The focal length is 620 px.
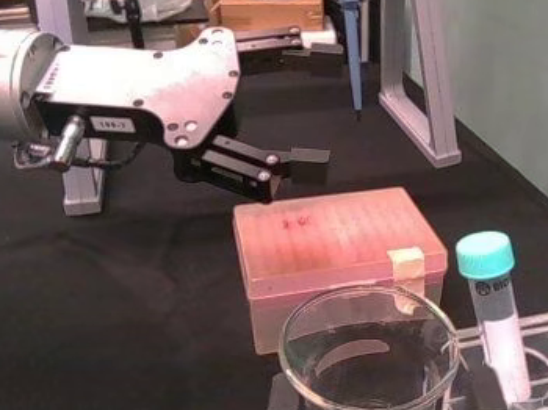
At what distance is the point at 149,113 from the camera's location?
0.304 m

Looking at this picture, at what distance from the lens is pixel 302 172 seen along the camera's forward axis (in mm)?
288

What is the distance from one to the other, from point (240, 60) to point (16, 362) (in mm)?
211

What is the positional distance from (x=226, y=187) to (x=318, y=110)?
39.7cm

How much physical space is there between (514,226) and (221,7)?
1523 mm

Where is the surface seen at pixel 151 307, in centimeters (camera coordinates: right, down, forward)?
(-7.5, 6.4, 40.2)

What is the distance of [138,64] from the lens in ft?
1.060

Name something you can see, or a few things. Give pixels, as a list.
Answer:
- small clear glass beaker (364, 390)

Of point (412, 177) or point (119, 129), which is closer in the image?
point (119, 129)

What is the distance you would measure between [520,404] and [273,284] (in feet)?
0.475

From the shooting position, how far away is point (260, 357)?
14.09 inches

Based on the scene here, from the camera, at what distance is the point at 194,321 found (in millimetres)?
388

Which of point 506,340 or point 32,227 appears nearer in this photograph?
point 506,340

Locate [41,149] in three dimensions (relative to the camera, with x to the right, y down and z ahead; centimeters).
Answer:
(-11.8, -2.9, 33.5)

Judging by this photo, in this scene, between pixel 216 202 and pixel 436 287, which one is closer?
pixel 436 287

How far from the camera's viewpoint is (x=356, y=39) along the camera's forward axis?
49.2cm

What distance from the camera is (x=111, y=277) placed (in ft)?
1.411

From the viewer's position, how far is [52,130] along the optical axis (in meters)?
0.331
